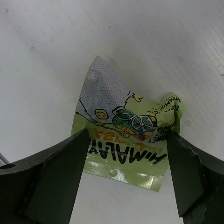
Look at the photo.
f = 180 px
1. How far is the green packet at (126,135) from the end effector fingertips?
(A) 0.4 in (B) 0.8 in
A
